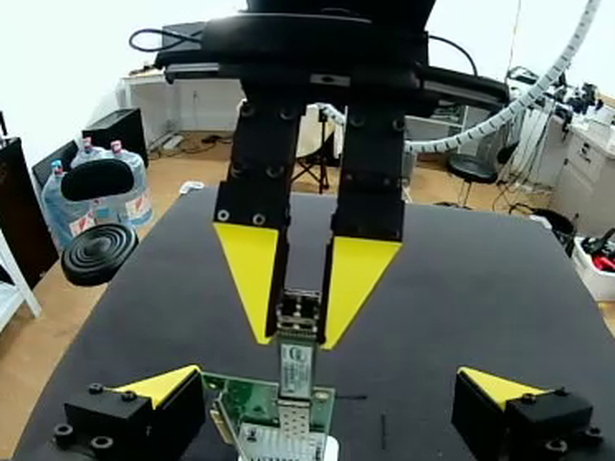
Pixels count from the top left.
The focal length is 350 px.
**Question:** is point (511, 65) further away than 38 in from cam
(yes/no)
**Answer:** Yes

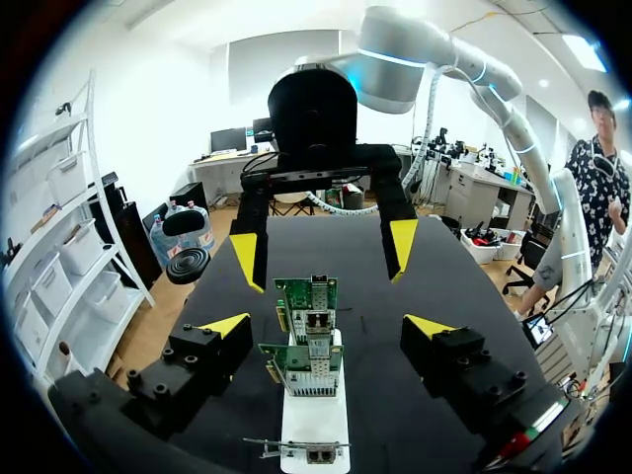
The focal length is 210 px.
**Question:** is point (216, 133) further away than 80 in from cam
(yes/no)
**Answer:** Yes

